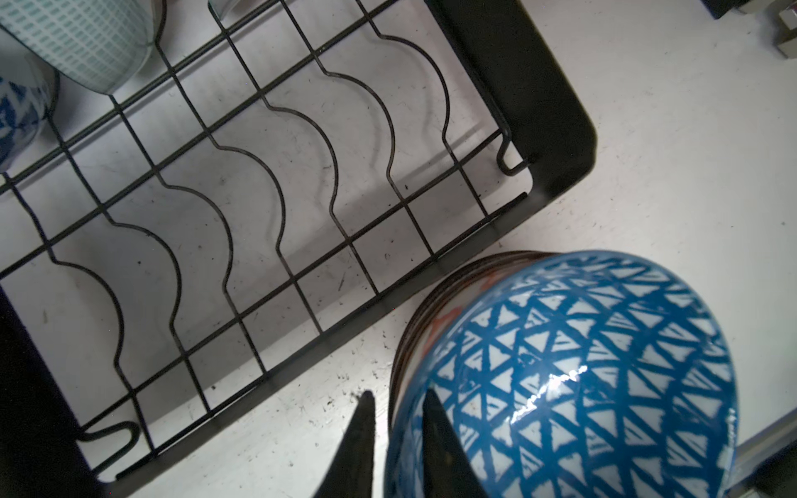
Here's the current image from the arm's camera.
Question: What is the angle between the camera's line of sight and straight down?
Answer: 0 degrees.

